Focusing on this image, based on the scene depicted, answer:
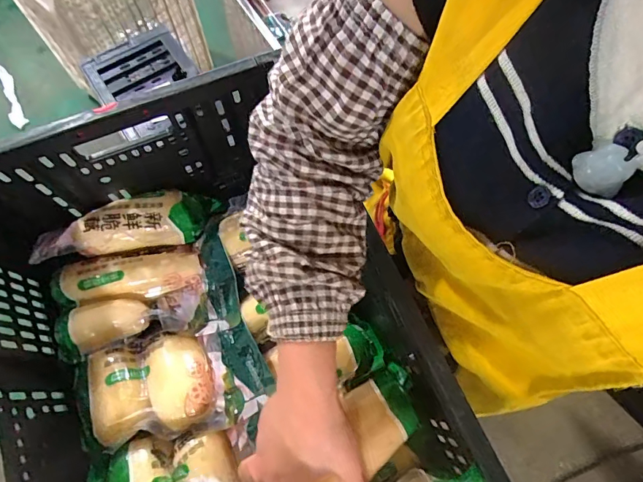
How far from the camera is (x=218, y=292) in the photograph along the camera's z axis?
51.3cm

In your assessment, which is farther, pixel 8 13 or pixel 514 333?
pixel 8 13

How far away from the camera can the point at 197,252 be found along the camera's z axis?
0.549 meters

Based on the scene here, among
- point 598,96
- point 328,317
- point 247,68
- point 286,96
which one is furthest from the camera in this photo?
point 247,68

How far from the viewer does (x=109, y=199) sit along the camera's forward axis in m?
0.539

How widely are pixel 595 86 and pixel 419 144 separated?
0.260 feet

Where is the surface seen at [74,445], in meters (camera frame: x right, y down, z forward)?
(-0.271, 0.224, 0.451)

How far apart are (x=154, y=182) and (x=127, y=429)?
0.299m

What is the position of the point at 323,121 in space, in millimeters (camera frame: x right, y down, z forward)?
(1, -81, 278)

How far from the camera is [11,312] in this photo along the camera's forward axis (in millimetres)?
449

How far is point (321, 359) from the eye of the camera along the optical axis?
320 millimetres

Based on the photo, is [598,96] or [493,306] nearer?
[598,96]

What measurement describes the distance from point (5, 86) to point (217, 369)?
62.82 inches

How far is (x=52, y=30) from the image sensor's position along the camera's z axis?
3.734ft

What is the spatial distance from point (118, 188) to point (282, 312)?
33.5 cm

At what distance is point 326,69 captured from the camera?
0.847ft

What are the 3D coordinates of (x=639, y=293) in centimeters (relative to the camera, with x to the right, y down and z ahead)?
(13.6, 2.2, 17.5)

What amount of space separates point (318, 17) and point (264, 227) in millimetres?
148

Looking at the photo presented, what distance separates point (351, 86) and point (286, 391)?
227mm

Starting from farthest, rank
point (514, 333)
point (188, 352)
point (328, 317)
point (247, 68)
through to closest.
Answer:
point (188, 352), point (247, 68), point (328, 317), point (514, 333)

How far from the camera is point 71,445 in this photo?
44.8 cm

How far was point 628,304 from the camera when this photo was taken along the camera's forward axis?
0.589ft

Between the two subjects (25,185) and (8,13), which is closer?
(25,185)
